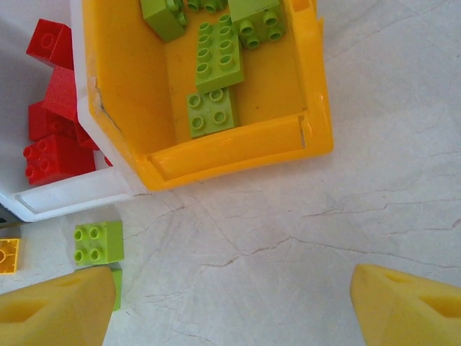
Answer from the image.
Prompt: in the photo, which way should the gripper shift sideways to get out of the way of the green brick located at column 98, row 241?
Response: right

Prompt: The green brick located at column 98, row 241 doesn't move. Which direction in the frame, up or down, does the white bin located at column 24, row 77 have to travel to reach it?
Response: down

Prompt: If the goal is to close the gap to the orange-yellow bin located at column 142, row 82, should the gripper travel up or down in the image?
Response: up

